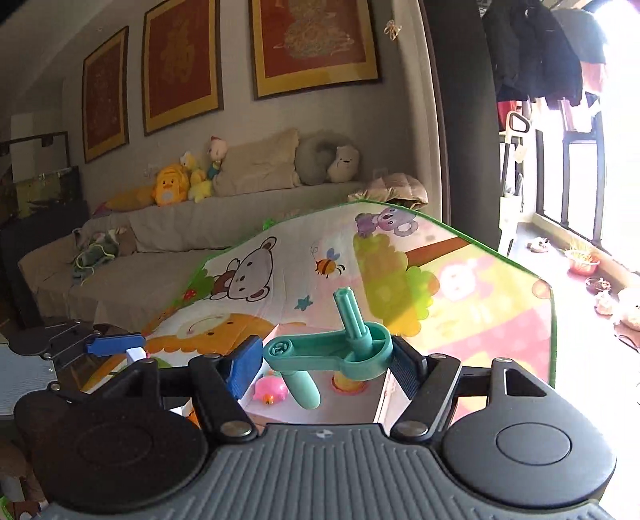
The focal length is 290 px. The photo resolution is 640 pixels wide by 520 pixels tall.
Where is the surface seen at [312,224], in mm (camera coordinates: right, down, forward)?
(-32, -127, 818)

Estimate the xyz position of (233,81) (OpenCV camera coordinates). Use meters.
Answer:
(-0.522, -1.096, 1.423)

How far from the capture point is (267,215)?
140.4 centimetres

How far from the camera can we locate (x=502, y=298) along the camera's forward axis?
44.9 cm

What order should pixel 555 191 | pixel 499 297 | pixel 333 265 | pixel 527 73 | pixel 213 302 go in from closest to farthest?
pixel 499 297
pixel 333 265
pixel 213 302
pixel 527 73
pixel 555 191

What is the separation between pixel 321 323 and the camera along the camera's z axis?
0.615 meters

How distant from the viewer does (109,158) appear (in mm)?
1824

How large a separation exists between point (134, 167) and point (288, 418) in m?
2.183

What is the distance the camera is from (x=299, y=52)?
1280mm

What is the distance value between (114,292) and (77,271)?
1.785 feet

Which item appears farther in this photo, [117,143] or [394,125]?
[117,143]

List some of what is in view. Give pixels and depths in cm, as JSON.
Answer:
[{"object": "sofa", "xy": [160, 232], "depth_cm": 161.3}, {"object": "teal plastic crank", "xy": [360, 352], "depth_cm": 11.6}, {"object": "pink toy", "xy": [272, 390], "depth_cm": 39.7}]

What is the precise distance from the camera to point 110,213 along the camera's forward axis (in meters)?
1.734

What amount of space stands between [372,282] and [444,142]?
0.572m

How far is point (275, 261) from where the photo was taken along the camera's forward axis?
82.0 centimetres

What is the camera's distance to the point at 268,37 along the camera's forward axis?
4.192 ft

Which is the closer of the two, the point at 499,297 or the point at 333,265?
the point at 499,297

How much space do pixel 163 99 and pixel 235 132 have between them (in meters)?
0.672
